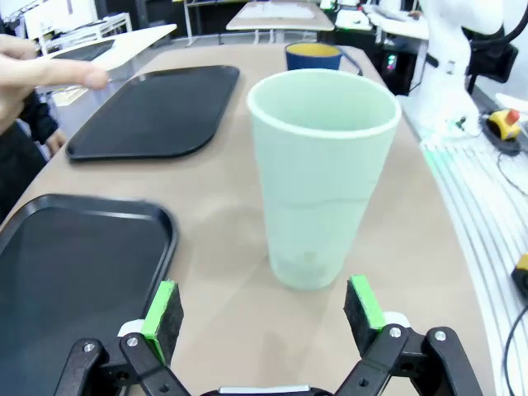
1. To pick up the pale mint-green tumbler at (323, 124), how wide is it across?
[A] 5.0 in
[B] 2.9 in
[B]
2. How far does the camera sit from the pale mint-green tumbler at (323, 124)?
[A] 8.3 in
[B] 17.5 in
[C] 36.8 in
[A]
